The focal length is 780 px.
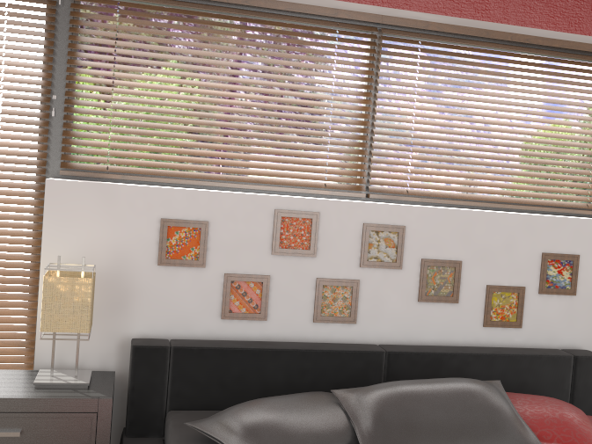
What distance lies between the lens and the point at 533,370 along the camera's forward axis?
353cm

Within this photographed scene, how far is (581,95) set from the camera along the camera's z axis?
4060 millimetres

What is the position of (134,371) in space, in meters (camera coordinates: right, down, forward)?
(-0.65, 0.60, 3.16)

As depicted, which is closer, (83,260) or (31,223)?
(83,260)

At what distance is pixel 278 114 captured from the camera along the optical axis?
145 inches

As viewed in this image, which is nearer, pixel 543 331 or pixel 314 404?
pixel 314 404

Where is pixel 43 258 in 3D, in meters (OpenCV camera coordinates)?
(-1.03, 0.15, 3.25)

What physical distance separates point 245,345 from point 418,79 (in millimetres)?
1556

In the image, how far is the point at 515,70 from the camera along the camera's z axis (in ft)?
12.8

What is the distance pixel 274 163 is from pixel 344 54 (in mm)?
621

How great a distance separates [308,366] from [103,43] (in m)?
1.68

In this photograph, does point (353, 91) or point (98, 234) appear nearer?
point (98, 234)

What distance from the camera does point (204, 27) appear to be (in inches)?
144

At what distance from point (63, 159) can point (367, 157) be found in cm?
141

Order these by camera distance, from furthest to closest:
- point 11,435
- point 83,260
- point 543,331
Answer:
point 543,331 > point 83,260 > point 11,435

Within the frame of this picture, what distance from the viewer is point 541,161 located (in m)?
3.98

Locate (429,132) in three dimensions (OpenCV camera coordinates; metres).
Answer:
(0.66, -0.44, 3.83)

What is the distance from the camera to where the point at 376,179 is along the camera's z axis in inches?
150

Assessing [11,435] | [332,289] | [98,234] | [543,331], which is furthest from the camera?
[543,331]

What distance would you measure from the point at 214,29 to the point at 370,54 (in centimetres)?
77

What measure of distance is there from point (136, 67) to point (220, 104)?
41 cm

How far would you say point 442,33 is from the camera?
3.85m

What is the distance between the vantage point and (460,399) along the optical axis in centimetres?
289
